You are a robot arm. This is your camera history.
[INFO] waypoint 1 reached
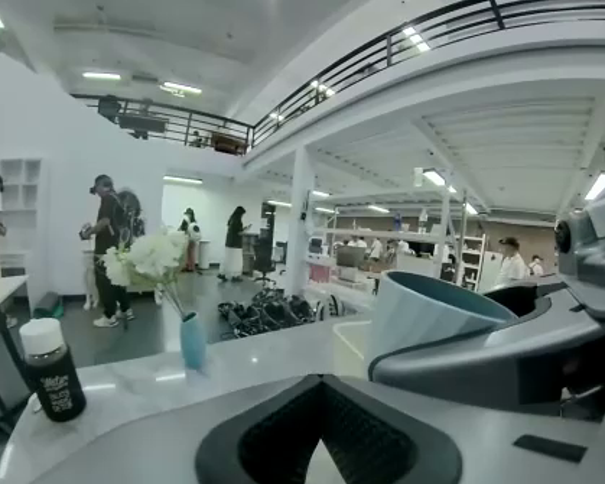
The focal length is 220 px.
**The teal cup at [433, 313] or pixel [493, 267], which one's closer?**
The teal cup at [433, 313]

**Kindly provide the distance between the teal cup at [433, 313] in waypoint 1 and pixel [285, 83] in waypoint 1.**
5.29 meters

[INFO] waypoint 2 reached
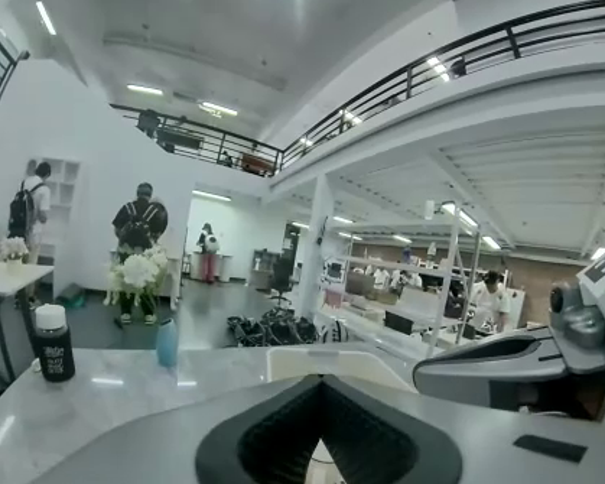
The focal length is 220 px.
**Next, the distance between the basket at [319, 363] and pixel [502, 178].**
3.40 meters

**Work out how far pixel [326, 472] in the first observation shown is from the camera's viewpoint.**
0.20 meters

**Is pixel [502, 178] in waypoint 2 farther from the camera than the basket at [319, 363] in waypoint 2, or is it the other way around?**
Pixel [502, 178] in waypoint 2

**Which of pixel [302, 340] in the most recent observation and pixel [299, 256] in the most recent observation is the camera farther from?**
Pixel [299, 256] in the most recent observation

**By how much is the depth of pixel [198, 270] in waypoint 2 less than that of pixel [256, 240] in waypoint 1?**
0.88 meters

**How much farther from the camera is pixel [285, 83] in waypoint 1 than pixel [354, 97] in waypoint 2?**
0.95 meters

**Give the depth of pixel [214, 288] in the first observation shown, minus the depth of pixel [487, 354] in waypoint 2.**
3.54 meters

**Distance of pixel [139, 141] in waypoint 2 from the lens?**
2.84 meters

